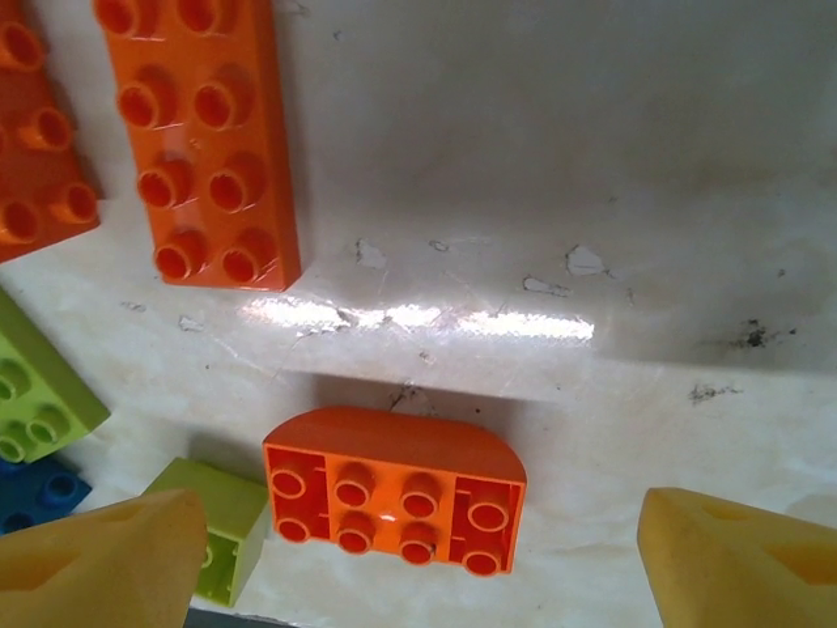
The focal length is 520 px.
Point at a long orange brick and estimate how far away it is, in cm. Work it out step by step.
Position in the image: (203, 138)
Edges: (134, 151), (287, 135)
Apparent size = √((287 - 134)² + (151 - 135)²) = 154 px
Real size ≈ 3.2 cm
Depth = focal length × real size / apparent size = 520 × 3.2 / 154 = 10.8 cm
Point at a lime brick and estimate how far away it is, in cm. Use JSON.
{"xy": [216, 530], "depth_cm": 13.6}
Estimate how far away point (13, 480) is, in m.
0.156
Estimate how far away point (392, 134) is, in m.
0.107
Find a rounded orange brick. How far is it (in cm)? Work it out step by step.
Position in the image: (392, 491)
Edges: (265, 465), (522, 507)
Apparent size = √((522 - 265)² + (507 - 465)²) = 260 px
Real size ≈ 6.3 cm
Depth = focal length × real size / apparent size = 520 × 6.3 / 260 = 12.6 cm
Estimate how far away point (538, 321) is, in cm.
11.9
